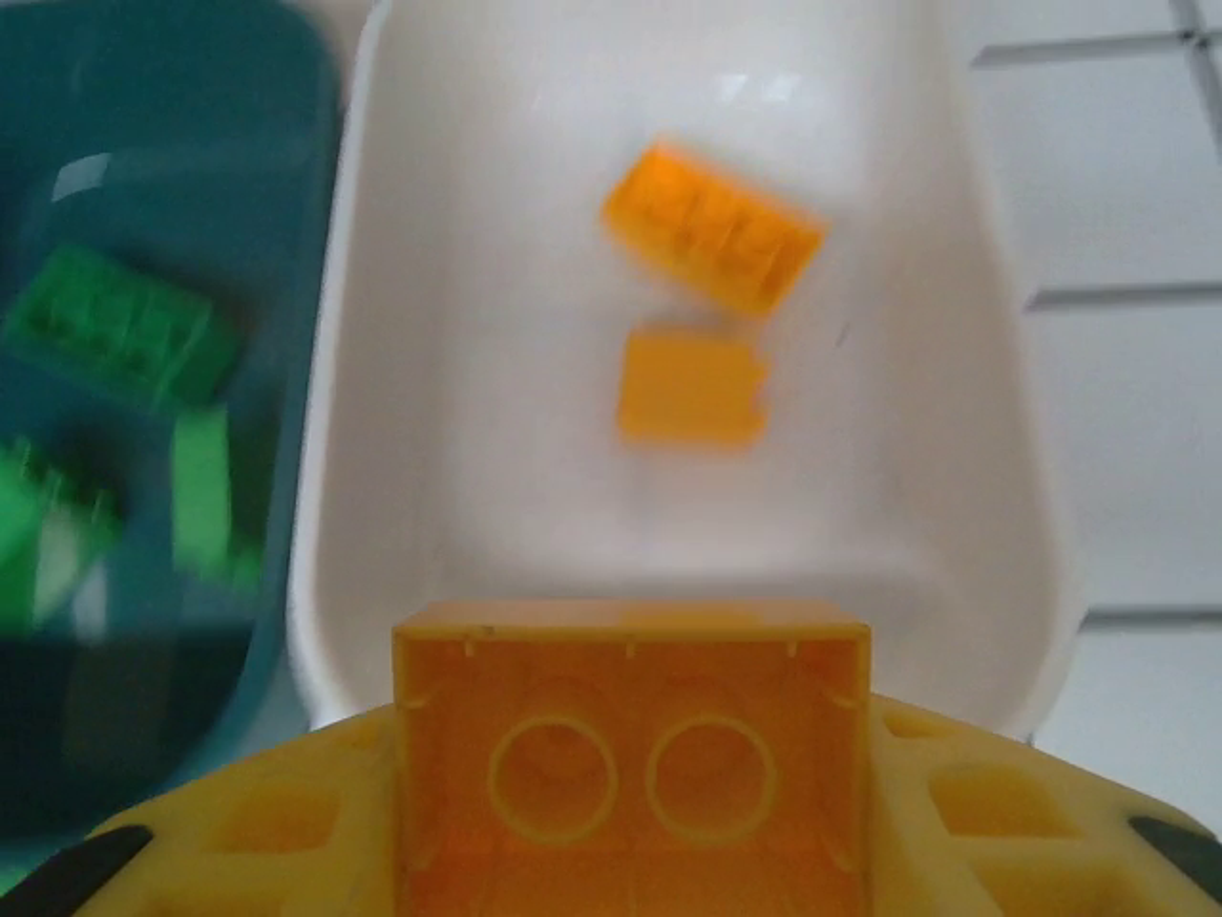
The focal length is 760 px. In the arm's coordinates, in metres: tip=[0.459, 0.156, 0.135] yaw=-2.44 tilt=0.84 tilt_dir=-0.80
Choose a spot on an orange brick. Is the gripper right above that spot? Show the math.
Orange brick: at (631, 736)
Spot straight below the gripper: (627, 745)
Error right in the picture: about 0.001 m
Error up in the picture: about 0.000 m
Picture right, in the arm's axes = (cos(yaw), sin(yaw)) = (cos(-2.44), sin(-2.44)) = (-0.764, -0.645)
Picture up, in the arm's axes = (-sin(yaw), cos(yaw)) = (0.645, -0.764)
Move = error right * picture right + error up * picture up = 0.001 * (-0.764, -0.645) + 0.000 * (0.645, -0.764) = (-0.001, -0.001) m
Target = tip + move = (0.459, 0.156) + (-0.001, -0.001) = (0.458, 0.155) m
Length of the move = sqrt((-0.001)^2 + (-0.001)^2) = 0.001 m
Lined up (within 0.02 m)? 0.001 < 0.02, so yes
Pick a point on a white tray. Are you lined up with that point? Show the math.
White tray: at (965, 516)
Spot straight below the gripper: (627, 745)
Error right in the picture: about 0.079 m
Error up in the picture: about 0.053 m
Picture right, in the arm's axes = (cos(yaw), sin(yaw)) = (cos(-2.44), sin(-2.44)) = (-0.764, -0.645)
Picture up, in the arm's axes = (-sin(yaw), cos(yaw)) = (0.645, -0.764)
Move = error right * picture right + error up * picture up = 0.079 * (-0.764, -0.645) + 0.053 * (0.645, -0.764) = (-0.026, -0.091) m
Target = tip + move = (0.459, 0.156) + (-0.026, -0.091) = (0.433, 0.065) m
Length of the move = sqrt((-0.026)^2 + (-0.091)^2) = 0.095 m
Lined up (within 0.02 m)? 0.095 >= 0.02, so no
